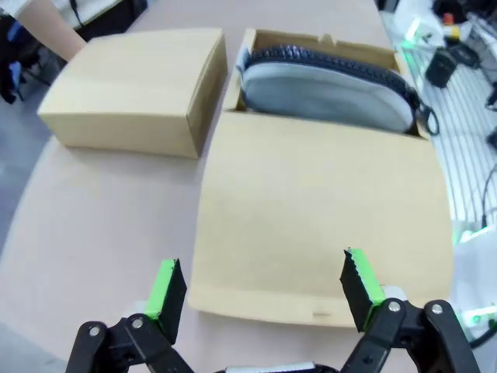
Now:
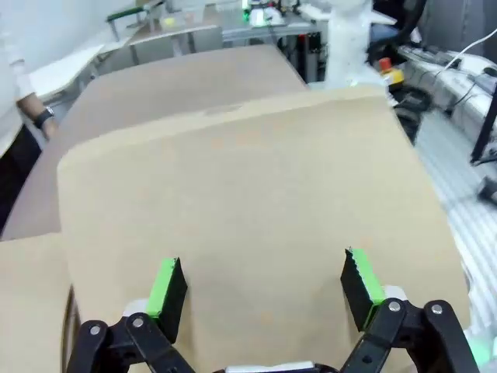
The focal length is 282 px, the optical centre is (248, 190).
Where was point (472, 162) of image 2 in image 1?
[487, 106]
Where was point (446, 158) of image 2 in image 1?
[472, 103]
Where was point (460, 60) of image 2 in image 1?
out of view
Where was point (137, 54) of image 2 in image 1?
out of view
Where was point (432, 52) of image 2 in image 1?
[494, 28]
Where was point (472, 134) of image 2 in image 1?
out of view
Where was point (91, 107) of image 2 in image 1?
out of view
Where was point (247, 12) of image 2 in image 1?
out of view
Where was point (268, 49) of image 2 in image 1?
out of view
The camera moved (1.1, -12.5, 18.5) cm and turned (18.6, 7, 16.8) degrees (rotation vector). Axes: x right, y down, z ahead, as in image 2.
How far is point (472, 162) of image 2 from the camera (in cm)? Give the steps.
In image 1: (487, 106)
Lens distortion: too large to triangulate
Depth by eye ≈ 42.9 cm
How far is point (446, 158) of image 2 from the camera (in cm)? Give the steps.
In image 1: (472, 103)
Lens distortion: too large to triangulate
Depth by eye ≈ 57.8 cm
